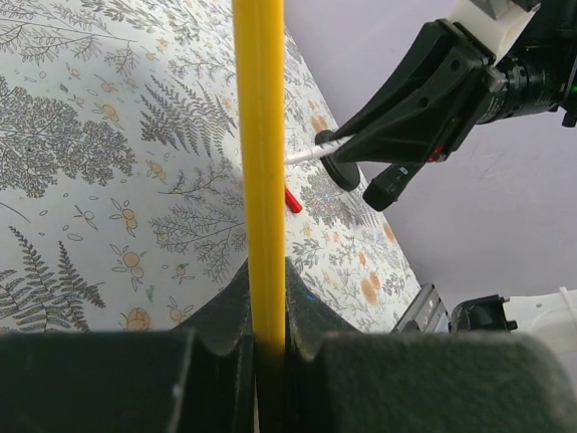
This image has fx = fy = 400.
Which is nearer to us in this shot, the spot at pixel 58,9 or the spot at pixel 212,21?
The spot at pixel 58,9, by the look of it.

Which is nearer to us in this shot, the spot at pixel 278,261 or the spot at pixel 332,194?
The spot at pixel 278,261, by the look of it.

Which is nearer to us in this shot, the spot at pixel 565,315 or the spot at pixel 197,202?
The spot at pixel 197,202, by the look of it.

